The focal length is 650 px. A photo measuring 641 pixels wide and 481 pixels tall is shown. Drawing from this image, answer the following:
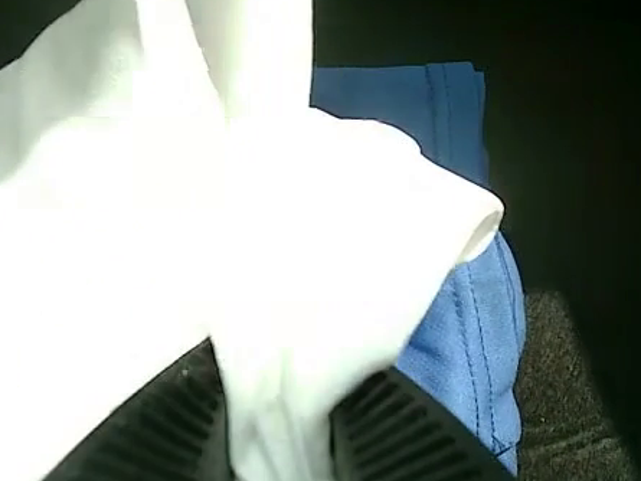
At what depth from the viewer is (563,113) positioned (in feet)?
1.01

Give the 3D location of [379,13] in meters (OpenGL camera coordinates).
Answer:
(0.027, 0.102, -0.293)

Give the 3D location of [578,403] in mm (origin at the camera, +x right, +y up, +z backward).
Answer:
(113, -72, -292)

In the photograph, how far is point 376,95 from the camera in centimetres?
28.6

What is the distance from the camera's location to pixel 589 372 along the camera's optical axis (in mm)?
296

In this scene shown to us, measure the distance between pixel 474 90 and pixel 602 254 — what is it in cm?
9.6

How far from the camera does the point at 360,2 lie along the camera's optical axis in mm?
291

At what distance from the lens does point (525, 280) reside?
29.5cm

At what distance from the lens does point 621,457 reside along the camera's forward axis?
0.29 m

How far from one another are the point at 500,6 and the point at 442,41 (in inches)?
1.39

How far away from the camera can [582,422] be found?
0.956 feet

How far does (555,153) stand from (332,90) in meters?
0.11

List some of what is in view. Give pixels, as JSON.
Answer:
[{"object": "folded blue shirt", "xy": [468, 304]}, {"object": "white shirt", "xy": [102, 248]}]

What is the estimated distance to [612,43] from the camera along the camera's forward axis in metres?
0.32

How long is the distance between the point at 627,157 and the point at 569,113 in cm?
3.5
